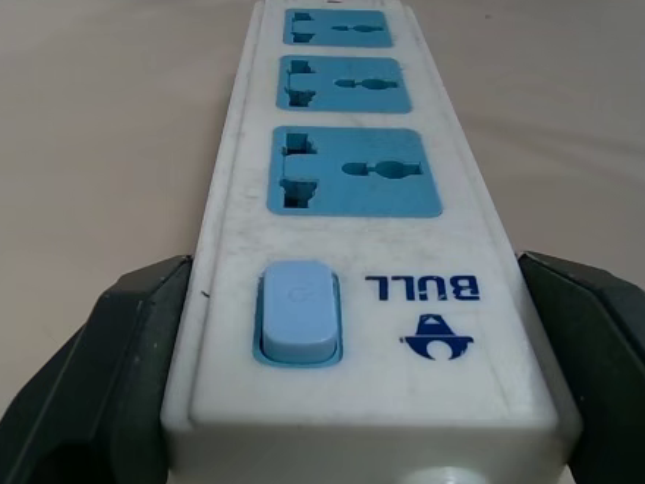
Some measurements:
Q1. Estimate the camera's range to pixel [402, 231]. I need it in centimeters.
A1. About 10.3 cm.

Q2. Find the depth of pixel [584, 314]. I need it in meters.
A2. About 0.079 m.

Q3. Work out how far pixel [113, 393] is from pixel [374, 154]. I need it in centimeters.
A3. About 7.8 cm.

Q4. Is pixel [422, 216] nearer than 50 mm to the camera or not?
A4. No.

